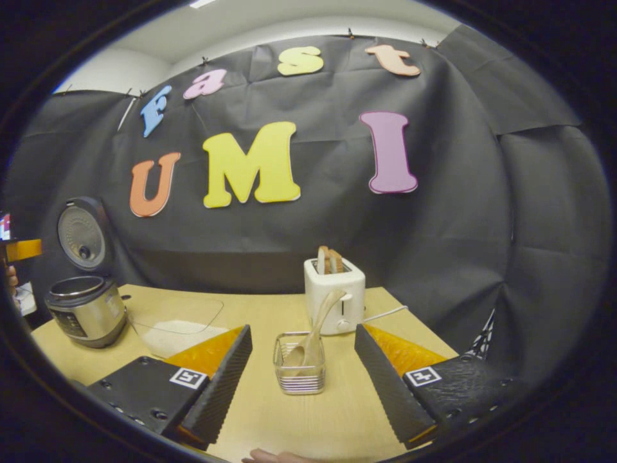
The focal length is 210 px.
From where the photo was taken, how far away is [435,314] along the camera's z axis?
1.832ft

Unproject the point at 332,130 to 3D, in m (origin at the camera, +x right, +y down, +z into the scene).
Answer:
(0.078, -0.359, 0.591)

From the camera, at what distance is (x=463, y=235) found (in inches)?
21.36

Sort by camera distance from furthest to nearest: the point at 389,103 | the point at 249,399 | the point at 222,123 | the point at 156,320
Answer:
the point at 222,123, the point at 389,103, the point at 156,320, the point at 249,399

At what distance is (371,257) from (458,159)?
19.03 inches

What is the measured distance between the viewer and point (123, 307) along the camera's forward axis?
0.360m

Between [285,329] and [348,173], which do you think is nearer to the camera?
[285,329]

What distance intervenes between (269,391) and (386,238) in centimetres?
55.1

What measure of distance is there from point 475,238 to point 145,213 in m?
1.244

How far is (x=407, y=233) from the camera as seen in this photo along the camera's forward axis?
603mm

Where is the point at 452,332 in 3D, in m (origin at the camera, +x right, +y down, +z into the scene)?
(0.513, 0.376, 0.525)

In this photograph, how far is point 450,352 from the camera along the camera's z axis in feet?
0.876

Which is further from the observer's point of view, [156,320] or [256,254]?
[256,254]

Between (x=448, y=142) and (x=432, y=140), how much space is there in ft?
0.211

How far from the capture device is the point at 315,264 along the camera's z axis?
561mm

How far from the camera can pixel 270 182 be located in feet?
2.052

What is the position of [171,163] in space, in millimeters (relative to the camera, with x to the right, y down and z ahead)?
(-556, -339, 697)

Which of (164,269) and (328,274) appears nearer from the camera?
(328,274)

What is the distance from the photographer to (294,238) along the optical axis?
630 mm

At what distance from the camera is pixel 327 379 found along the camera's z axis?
0.259 metres

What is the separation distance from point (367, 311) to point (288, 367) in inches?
13.63

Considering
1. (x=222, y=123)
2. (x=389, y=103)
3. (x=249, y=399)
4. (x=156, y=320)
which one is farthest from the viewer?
(x=222, y=123)

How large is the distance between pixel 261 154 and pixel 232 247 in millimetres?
355
